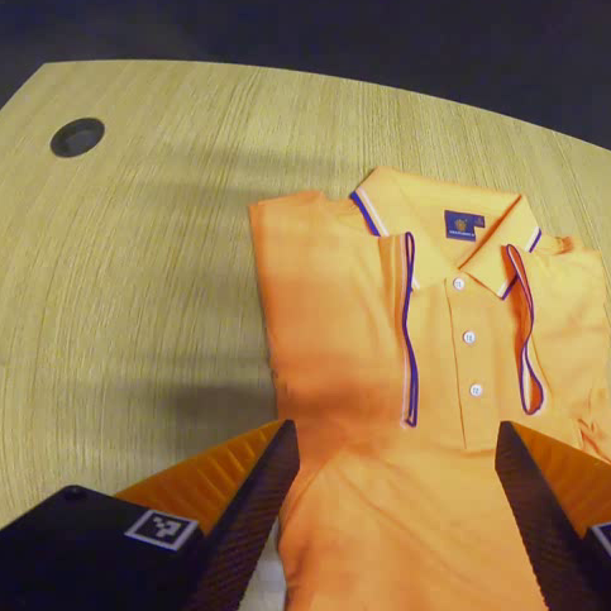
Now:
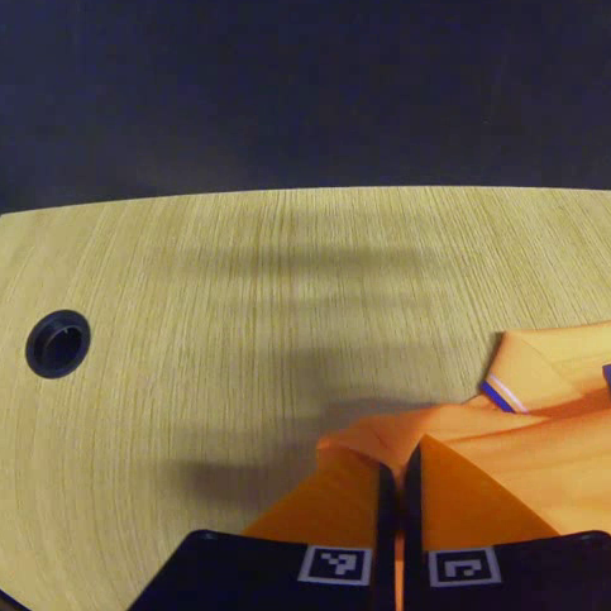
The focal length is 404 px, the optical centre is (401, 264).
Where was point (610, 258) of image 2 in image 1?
[482, 152]
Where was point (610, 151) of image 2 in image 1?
[506, 79]
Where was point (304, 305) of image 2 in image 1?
[251, 132]
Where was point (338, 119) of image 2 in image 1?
[308, 23]
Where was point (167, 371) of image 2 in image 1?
[152, 156]
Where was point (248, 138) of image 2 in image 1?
[246, 26]
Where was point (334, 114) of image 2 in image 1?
[306, 19]
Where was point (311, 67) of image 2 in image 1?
out of view
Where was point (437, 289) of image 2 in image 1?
[342, 137]
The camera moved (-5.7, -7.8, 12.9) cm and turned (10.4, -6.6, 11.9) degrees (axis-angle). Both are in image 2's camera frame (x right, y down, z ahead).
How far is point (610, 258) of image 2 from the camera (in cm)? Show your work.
Match in image 1: (482, 152)
Lens distortion: too large to triangulate
Depth by eye ≈ 30.6 cm
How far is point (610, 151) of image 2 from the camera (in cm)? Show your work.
Match in image 1: (506, 79)
Lens distortion: too large to triangulate
Depth by eye ≈ 30.7 cm
